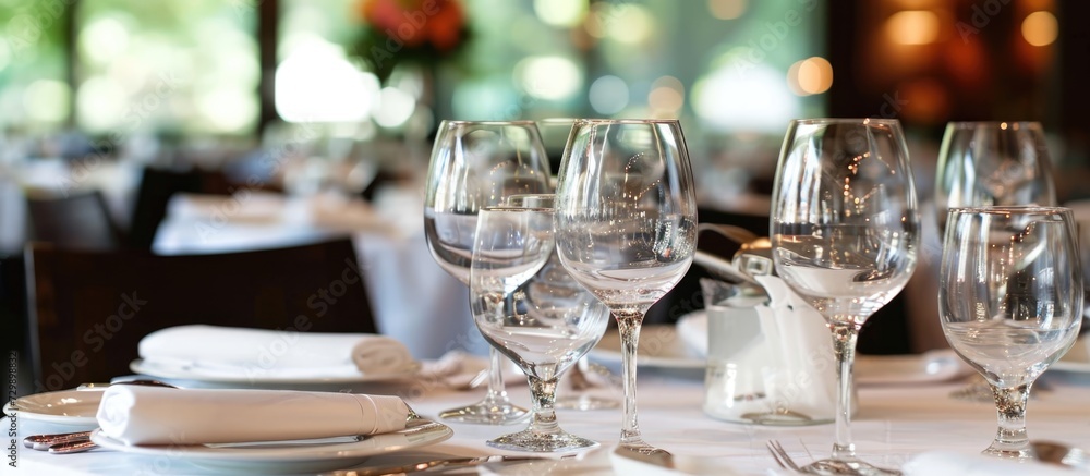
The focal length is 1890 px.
length estimate for the dinner plate at [264, 378] ... 0.24 meters
grip width for the wine glass at [628, 228] ... 0.10 meters
approx. length of the wine glass at [628, 228] ... 0.24 meters
the white napkin at [241, 414] real-world length ... 0.21 meters
the white napkin at [241, 414] depth estimate ... 1.31 meters
camera depth of the wine glass at [628, 228] ... 1.36 meters
